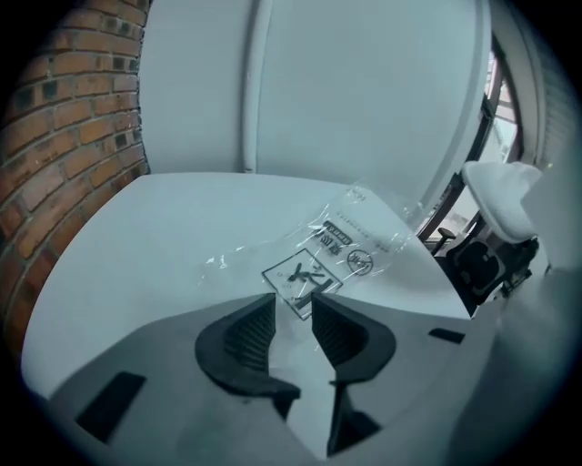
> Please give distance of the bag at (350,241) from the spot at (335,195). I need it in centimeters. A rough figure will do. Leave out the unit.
18
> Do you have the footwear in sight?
No.
